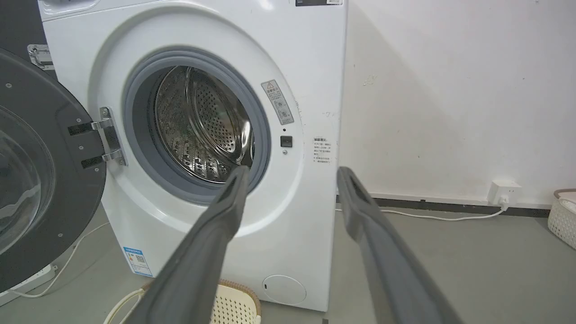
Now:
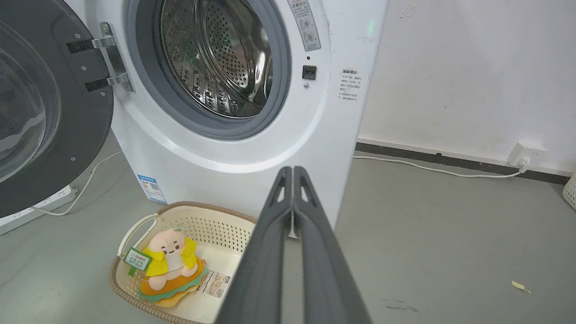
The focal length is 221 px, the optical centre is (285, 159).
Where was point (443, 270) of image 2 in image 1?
out of view
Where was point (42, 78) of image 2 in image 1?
[41, 159]
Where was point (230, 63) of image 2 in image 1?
[218, 132]
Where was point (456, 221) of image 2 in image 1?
[453, 267]
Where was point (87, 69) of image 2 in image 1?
[84, 149]
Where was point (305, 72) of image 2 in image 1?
[283, 141]
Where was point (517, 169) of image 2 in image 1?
[499, 207]
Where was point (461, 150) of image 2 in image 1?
[443, 195]
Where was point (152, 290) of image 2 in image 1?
out of view
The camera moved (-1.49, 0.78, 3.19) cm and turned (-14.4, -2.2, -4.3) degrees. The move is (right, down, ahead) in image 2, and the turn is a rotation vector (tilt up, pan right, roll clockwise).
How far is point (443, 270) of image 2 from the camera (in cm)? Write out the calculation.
Same point in image 1: out of view, so can't triangulate
Estimated depth ≈ 58.0 cm
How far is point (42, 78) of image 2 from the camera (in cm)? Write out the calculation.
Same point in image 1: (41, 159)
Lens distortion: too large to triangulate
Estimated depth ≈ 36.7 cm
